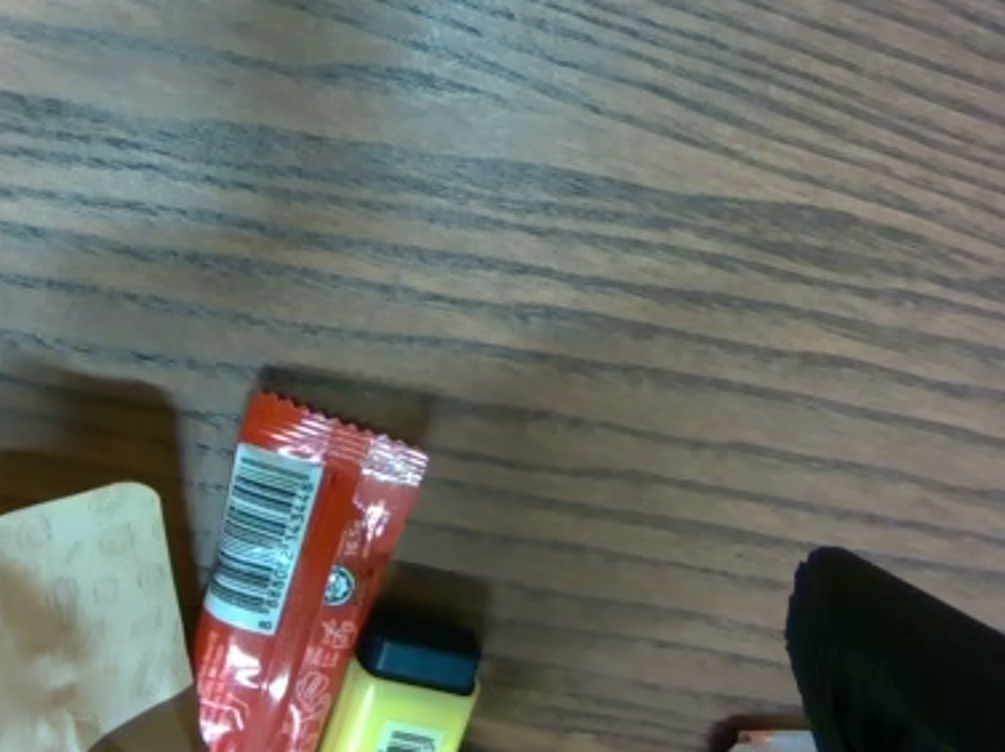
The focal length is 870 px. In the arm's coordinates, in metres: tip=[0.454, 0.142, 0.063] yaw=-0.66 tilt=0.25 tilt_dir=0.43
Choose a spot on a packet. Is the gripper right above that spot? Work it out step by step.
Packet: pixel (323, 476)
Spot straight below the gripper: (338, 388)
Error right in the image ≈ -0.004 m
Error up in the image ≈ -0.013 m
Image right, in the arm's axes = (cos(yaw), sin(yaw)) = (cos(-0.66), sin(-0.66)) = (0.790, -0.613)
Image up, in the arm's axes = (-sin(yaw), cos(yaw)) = (0.613, 0.790)
Move = error right × image right + error up × image up = -0.004 × (0.790, -0.613) + (-0.013) × (0.613, 0.790) = (-0.011, -0.008) m
Target = tip + move = (0.454, 0.142) + (-0.011, -0.008) = (0.443, 0.134) m
Distance to move = √((-0.011)² + (-0.008)²) = 0.014 m
Lined up (within 0.02 m)? 0.014 < 0.02, so yes
